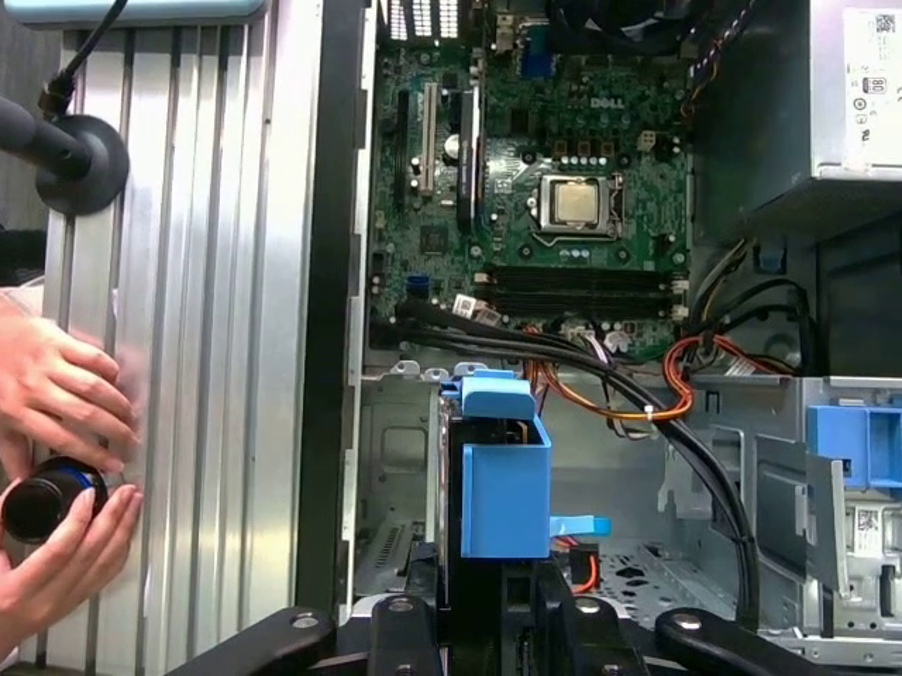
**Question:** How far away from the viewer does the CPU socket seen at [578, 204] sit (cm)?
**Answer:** 42.6cm

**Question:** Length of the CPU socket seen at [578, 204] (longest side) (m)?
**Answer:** 0.065m

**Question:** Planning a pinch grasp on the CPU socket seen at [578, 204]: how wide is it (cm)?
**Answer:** 4.5cm

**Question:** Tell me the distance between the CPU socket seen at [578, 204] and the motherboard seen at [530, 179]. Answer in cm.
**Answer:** 4.2cm

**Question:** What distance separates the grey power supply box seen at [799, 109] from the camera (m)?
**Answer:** 0.300m

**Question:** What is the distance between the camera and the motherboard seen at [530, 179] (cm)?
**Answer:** 43.3cm

